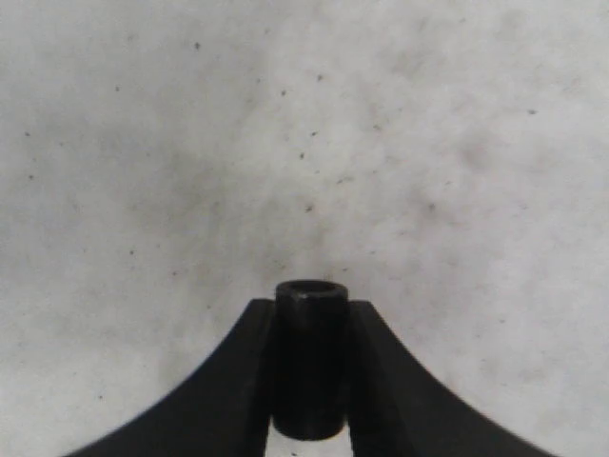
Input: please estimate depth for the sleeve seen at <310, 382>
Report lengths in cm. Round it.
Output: 11 centimetres
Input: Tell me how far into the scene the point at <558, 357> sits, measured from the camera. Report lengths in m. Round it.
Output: 0.17 metres
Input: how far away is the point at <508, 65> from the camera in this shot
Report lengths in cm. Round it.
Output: 15 centimetres
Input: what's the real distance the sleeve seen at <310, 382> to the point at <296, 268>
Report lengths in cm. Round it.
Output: 4 centimetres
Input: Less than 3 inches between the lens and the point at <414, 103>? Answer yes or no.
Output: no
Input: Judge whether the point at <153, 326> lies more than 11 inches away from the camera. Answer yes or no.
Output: no
